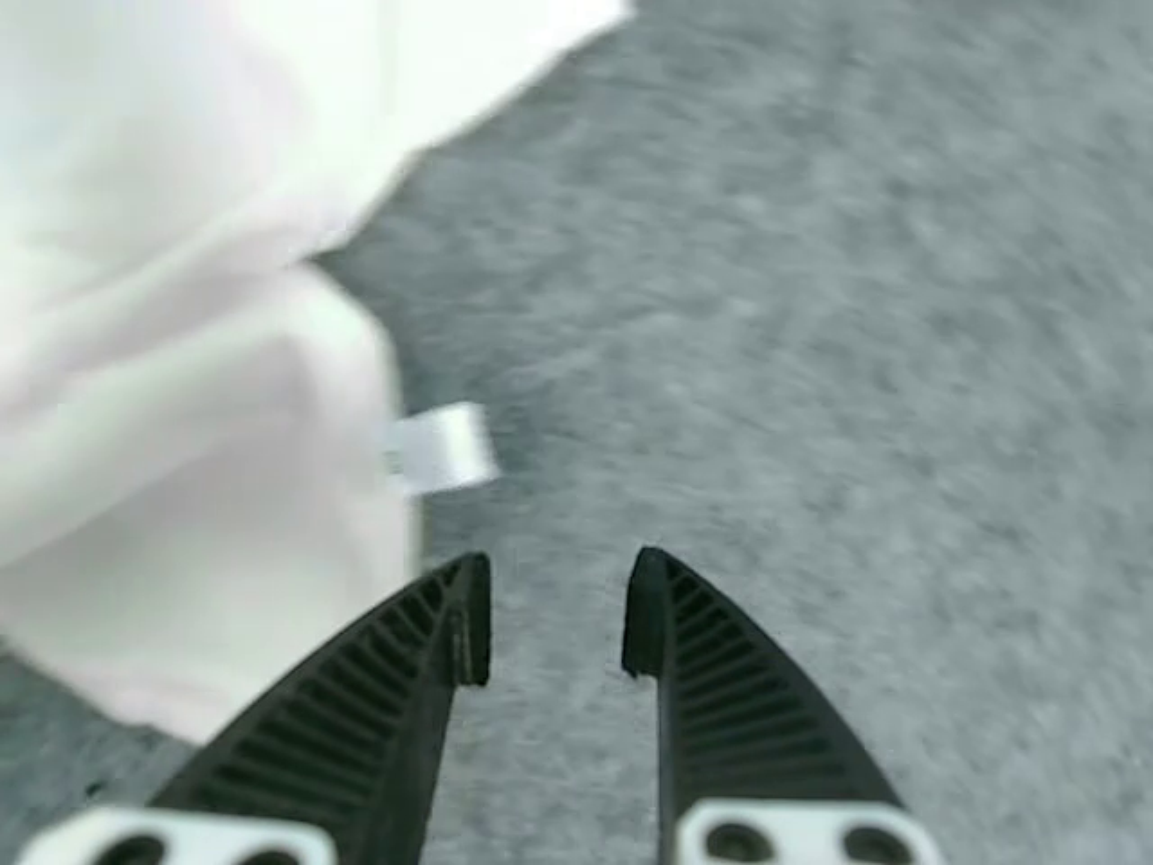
I'm about to grab the small white label seen at 438,451. How wide is it? Report lengths in m.

0.021 m

Guess how far the small white label seen at 438,451 is from the lens. Report lengths in m.

0.157 m

